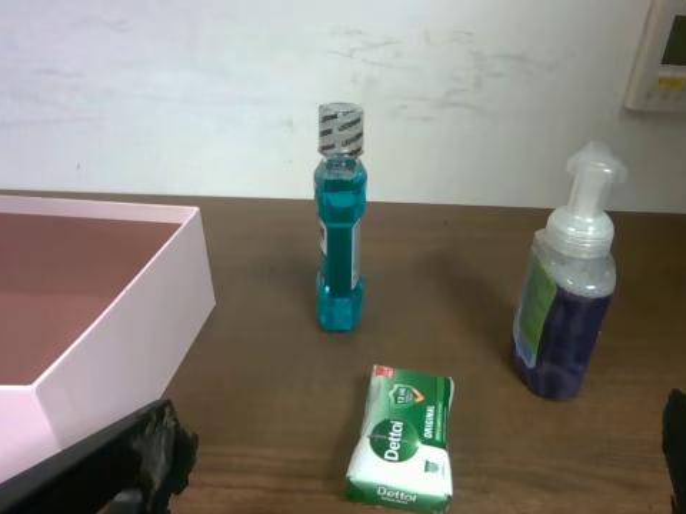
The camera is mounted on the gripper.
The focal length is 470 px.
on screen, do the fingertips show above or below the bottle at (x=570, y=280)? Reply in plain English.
In the photo, the fingertips are below the bottle at (x=570, y=280).
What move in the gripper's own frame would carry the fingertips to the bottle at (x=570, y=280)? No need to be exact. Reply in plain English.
The TCP reaches the bottle at (x=570, y=280) after a tool-frame translation of 11 cm to the right, 7 cm down and 19 cm forward.
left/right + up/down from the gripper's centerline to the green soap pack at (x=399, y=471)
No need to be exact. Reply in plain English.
The lateral and vertical move bringing the gripper in line with the green soap pack at (x=399, y=471) is 0 cm to the left and 13 cm down.
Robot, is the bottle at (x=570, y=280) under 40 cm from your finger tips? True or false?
true
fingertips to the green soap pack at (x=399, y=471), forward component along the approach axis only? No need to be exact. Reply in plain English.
Projected onto the approach axis, the distance from the fingertips to the green soap pack at (x=399, y=471) comes to 10 cm.
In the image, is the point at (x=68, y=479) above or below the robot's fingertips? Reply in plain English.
The point at (x=68, y=479) appears below the robot's fingertips in the image.
